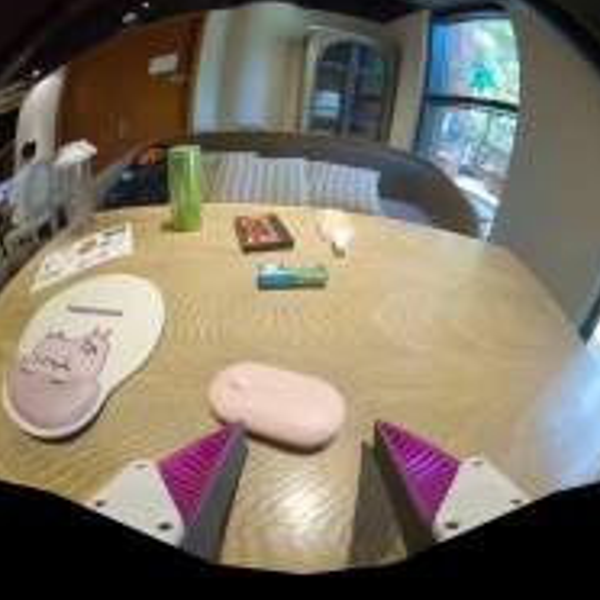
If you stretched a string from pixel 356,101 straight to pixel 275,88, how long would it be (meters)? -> 0.809 m
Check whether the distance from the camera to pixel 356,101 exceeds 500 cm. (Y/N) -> N
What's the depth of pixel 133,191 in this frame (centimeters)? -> 109.8 cm
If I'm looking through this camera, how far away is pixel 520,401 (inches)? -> 8.7 in
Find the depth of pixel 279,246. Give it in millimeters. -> 415 mm
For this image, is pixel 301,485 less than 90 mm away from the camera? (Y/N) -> N
